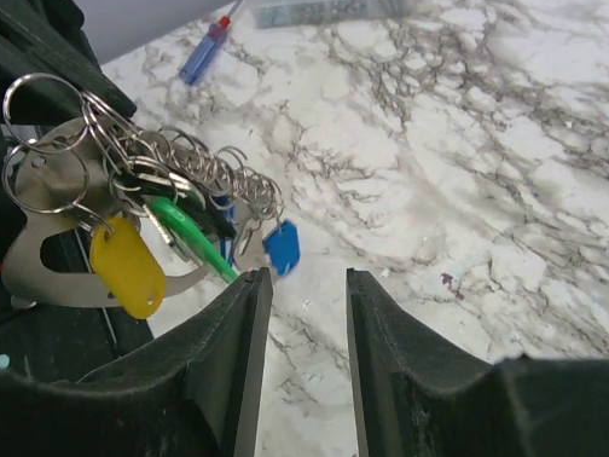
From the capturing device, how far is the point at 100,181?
151mm

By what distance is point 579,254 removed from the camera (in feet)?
1.115

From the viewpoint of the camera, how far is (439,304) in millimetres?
340

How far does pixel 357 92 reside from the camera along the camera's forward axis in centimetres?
49.7

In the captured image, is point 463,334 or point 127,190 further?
point 463,334

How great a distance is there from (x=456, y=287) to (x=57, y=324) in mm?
322

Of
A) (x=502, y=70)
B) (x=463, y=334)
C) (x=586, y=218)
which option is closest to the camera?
(x=463, y=334)

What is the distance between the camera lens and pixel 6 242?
436mm

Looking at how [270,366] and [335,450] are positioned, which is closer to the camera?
[335,450]

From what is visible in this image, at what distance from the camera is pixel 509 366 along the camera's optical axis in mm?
32

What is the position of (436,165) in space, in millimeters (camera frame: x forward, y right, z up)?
(417, 118, 57)

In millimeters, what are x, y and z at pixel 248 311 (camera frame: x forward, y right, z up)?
(122, -14, -21)

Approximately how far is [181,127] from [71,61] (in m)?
0.377

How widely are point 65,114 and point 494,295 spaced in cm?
29.3

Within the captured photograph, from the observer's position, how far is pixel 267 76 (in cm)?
54.4

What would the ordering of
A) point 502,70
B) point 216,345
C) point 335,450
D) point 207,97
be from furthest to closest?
point 207,97
point 502,70
point 335,450
point 216,345

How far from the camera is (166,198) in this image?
15.9 cm

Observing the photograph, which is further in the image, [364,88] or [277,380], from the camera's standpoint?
[364,88]

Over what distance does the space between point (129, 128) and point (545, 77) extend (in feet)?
1.438

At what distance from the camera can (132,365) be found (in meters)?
0.078

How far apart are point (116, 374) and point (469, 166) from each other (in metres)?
0.385

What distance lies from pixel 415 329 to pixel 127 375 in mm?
53

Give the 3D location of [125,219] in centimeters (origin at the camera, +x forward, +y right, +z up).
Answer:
(16.4, -6.1, 0.3)
